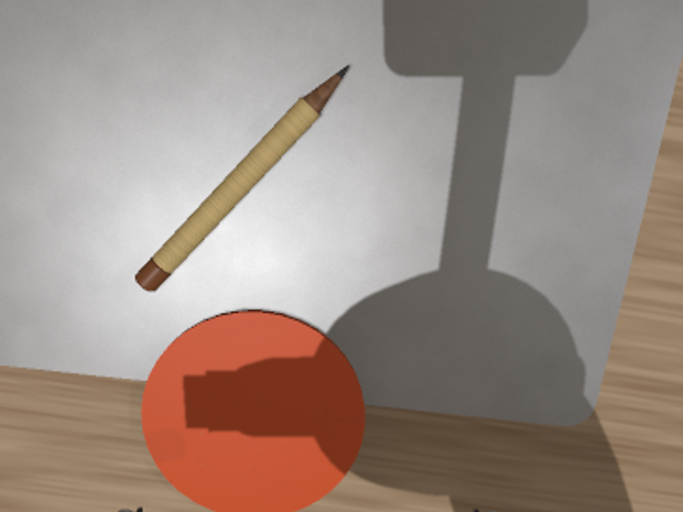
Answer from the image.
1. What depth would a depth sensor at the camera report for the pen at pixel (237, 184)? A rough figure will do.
0.22m
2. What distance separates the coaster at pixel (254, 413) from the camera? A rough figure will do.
0.24m
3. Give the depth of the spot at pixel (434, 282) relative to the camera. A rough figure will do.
0.24m
